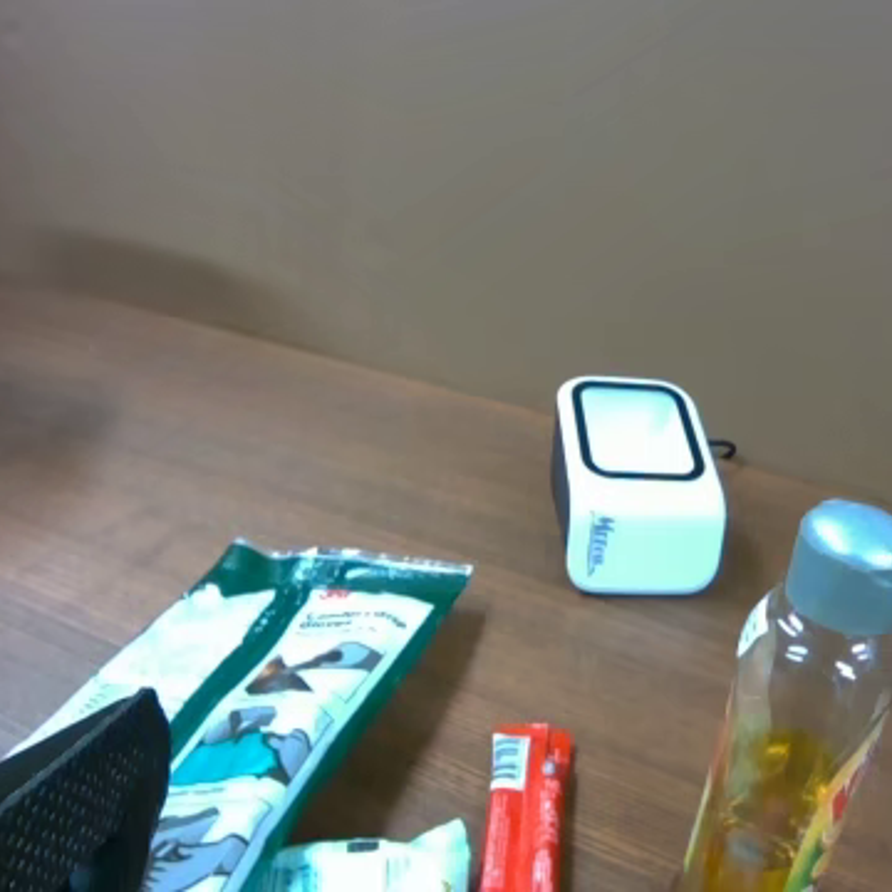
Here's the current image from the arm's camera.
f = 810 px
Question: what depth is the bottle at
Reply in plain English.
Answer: From where the picture was taken, the bottle is about 21 centimetres away.

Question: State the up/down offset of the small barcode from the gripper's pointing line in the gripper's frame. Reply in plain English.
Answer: Viewed through the wrist-mounted camera, the small barcode is displaced vertically from the gripper's boresight by 18 centimetres down.

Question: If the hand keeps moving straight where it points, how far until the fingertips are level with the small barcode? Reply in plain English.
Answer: The small barcode lies ahead of the gripper tips, along the gripper axis, by 18 centimetres.

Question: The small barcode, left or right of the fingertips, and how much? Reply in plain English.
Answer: To line the gripper up with the small barcode, it needs to move 2 centimetres left.

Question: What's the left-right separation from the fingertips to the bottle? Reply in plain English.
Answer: For the fingers to line up with the bottle, the hand should shift 7 centimetres right.

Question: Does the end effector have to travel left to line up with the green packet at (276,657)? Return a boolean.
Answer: True

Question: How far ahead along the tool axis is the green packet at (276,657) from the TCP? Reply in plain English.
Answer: Only counting the approach direction, the green packet at (276,657) is forward of the fingertip plane by 20 centimetres.

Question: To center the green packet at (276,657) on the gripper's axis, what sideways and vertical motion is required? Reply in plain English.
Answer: To center the green packet at (276,657) on the tool axis, the gripper moves 12 centimetres left and 15 centimetres down.

